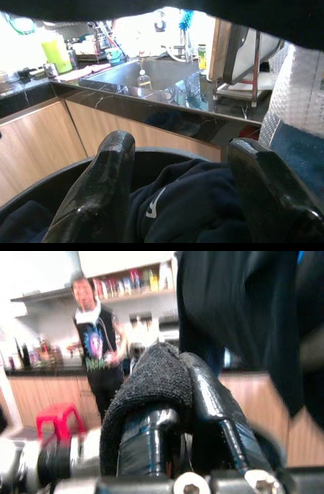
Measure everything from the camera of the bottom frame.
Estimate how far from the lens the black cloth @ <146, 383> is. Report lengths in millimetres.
60 mm.
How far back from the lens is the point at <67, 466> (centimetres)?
28.4 cm.
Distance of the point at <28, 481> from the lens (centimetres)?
27.2 cm.
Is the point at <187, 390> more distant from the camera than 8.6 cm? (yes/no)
No.
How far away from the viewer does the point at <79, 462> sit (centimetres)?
28.4 cm.
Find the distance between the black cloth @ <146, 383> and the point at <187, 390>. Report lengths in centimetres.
1.2 cm.
